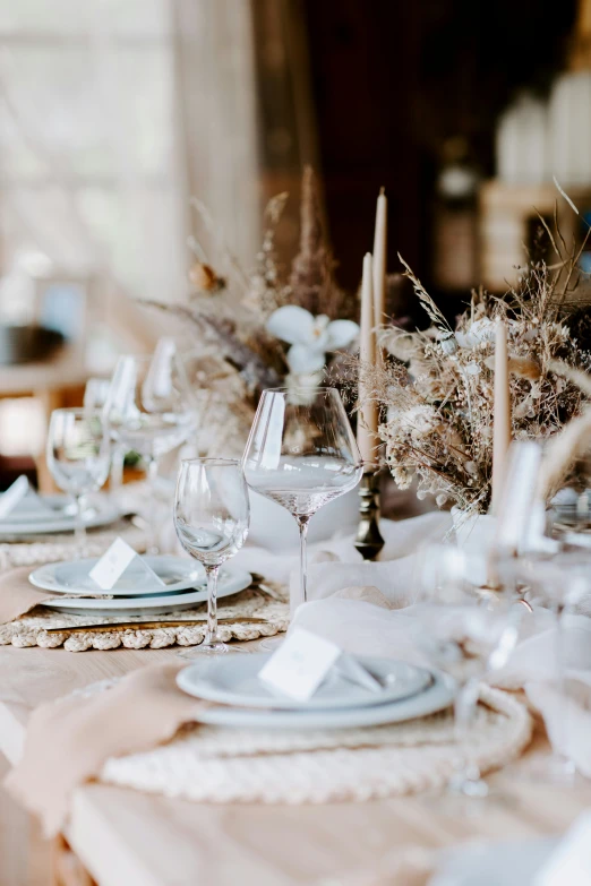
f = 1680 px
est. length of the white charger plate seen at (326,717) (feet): 0.8
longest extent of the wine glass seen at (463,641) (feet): 0.7
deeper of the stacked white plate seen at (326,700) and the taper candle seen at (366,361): taper candle
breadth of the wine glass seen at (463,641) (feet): 0.3
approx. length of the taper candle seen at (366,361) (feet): 0.9
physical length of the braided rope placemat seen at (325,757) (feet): 1.2
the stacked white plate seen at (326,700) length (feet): 0.8
